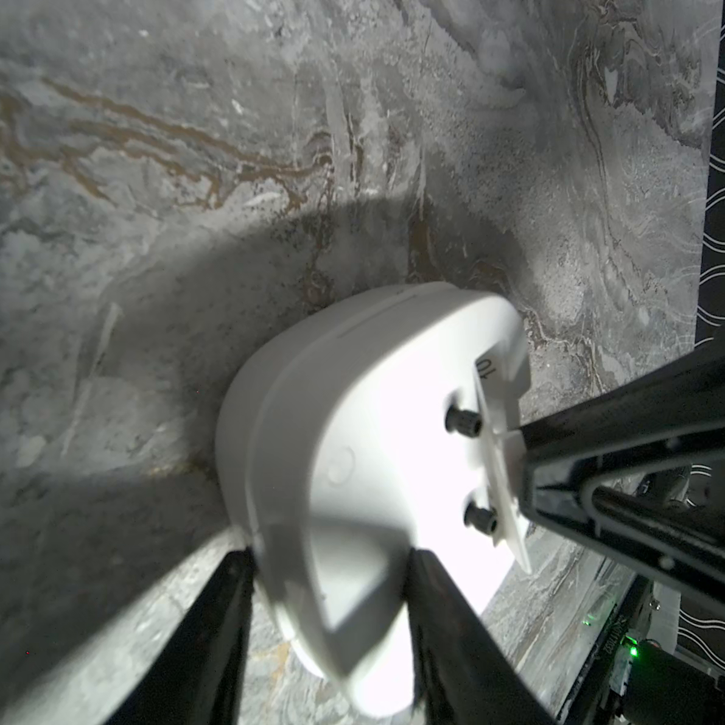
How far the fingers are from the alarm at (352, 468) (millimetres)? about 34 millimetres
